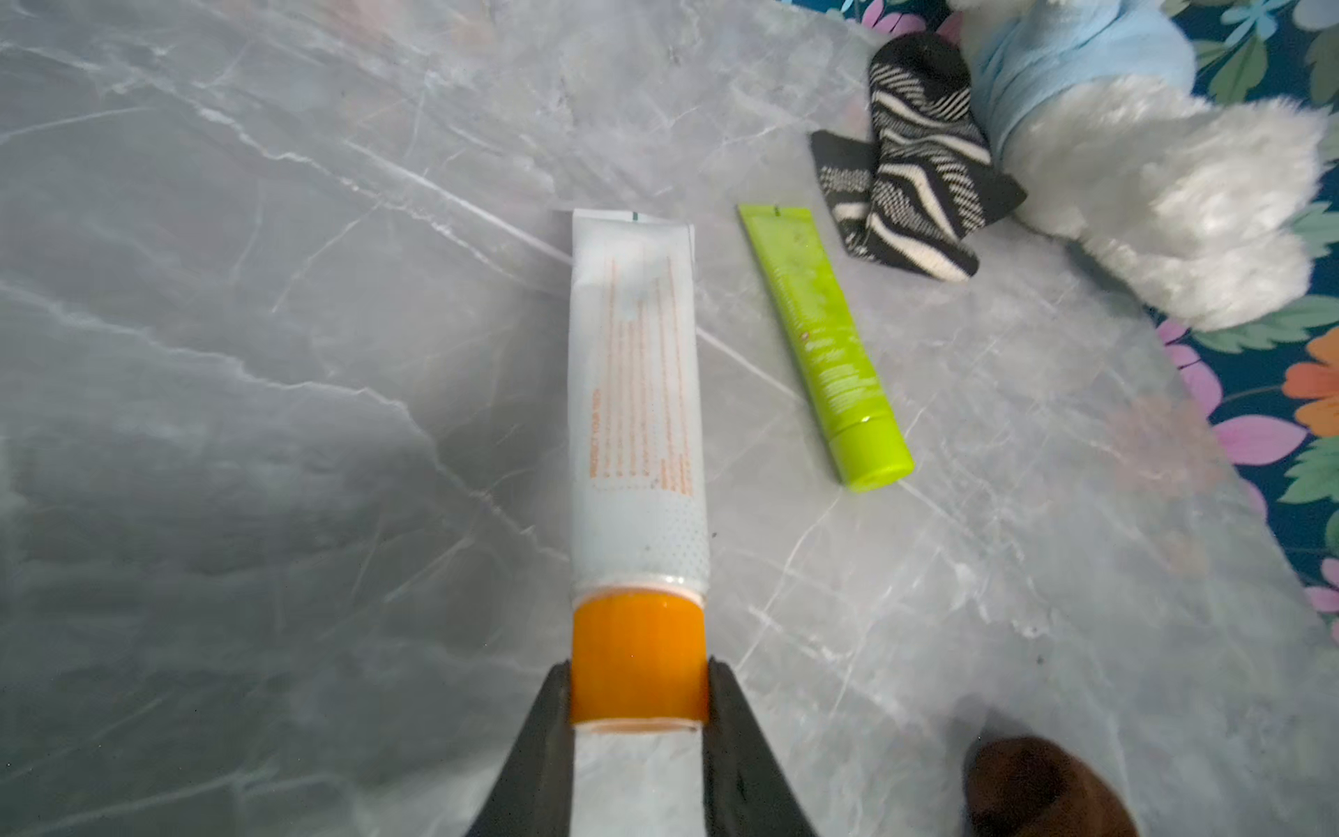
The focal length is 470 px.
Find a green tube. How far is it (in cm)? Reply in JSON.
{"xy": [826, 340], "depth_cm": 21.6}
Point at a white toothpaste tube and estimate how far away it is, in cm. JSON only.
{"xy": [639, 378], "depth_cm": 11.6}
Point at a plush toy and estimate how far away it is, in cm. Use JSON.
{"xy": [1160, 182], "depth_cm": 23.2}
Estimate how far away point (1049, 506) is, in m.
0.26
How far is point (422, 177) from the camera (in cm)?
20.0
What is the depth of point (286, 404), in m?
0.15
